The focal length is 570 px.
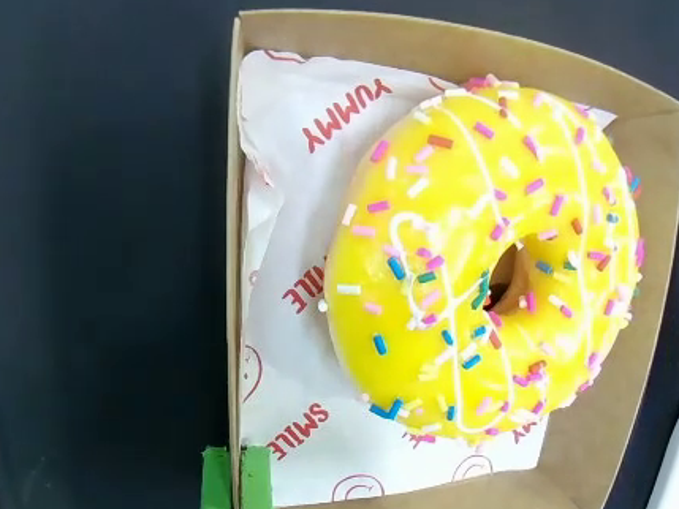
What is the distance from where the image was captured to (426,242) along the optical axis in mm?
112

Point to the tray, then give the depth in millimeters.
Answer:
(53, 229), 133 millimeters

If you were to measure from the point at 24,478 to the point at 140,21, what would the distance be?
133 millimetres

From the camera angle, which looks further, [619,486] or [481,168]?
[619,486]

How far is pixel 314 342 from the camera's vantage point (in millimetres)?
143

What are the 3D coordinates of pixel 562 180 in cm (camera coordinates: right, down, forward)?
(5.0, -1.7, 12.2)

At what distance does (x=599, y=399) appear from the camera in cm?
16.5

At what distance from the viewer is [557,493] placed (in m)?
0.172

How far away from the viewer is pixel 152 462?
152mm

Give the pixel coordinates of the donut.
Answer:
[488, 280]

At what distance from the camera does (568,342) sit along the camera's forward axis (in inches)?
5.07

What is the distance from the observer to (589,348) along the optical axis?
0.131 meters

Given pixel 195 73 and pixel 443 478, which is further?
pixel 443 478

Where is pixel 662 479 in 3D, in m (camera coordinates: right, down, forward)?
(0.138, 0.090, 0.201)

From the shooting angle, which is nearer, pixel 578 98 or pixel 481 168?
pixel 481 168

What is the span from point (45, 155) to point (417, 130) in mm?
90

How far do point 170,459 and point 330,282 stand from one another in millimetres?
78

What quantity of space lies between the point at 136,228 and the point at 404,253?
70 millimetres

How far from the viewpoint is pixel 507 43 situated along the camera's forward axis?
120 mm
